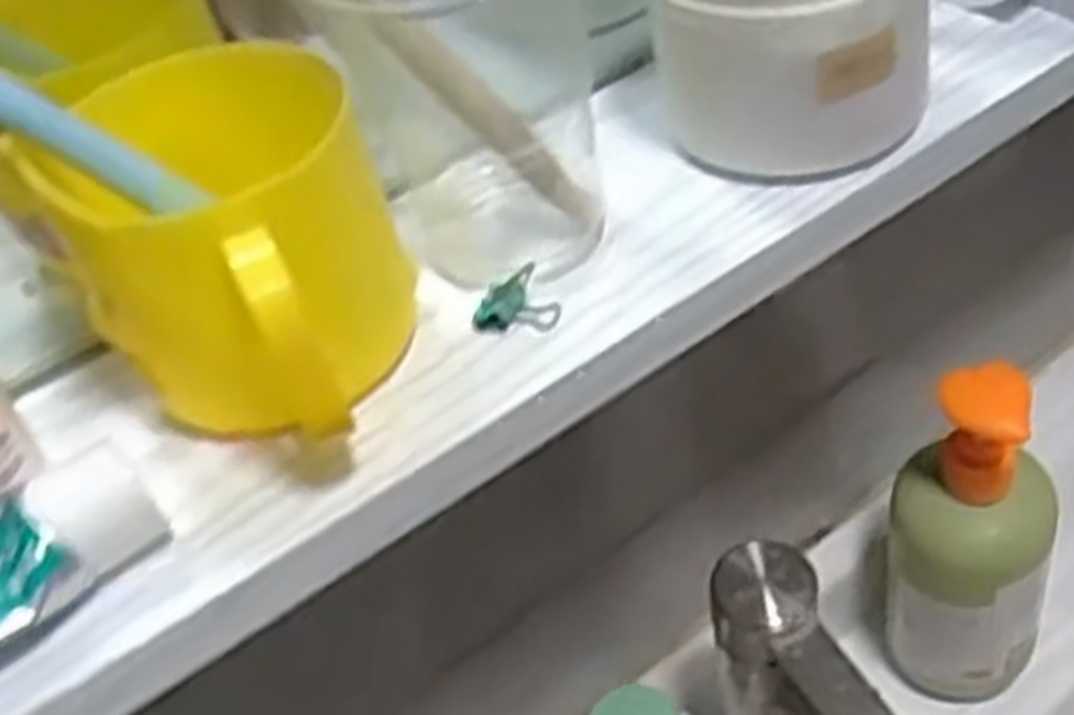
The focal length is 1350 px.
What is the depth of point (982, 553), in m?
0.57
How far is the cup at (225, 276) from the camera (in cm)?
31.8
